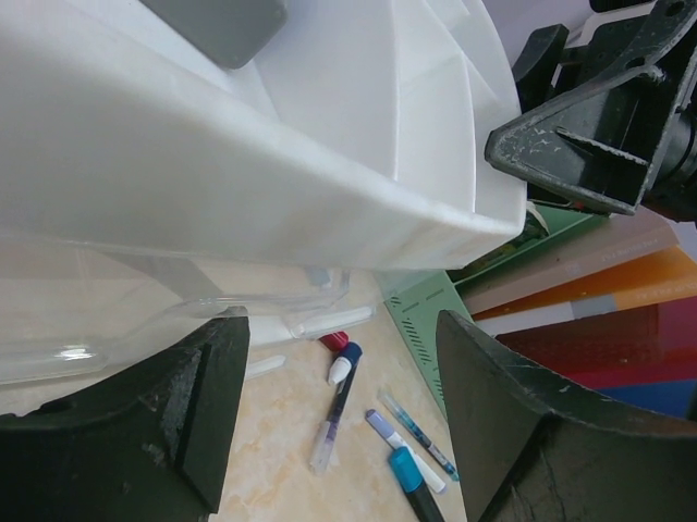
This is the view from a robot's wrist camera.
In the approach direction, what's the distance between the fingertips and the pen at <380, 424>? approx. 8.9 cm
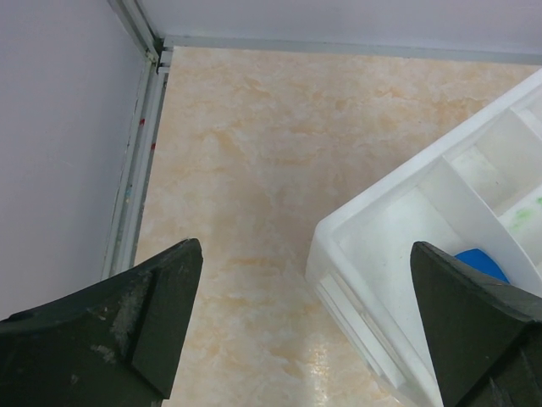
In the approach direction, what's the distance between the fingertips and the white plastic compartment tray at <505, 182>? approx. 11.6 cm
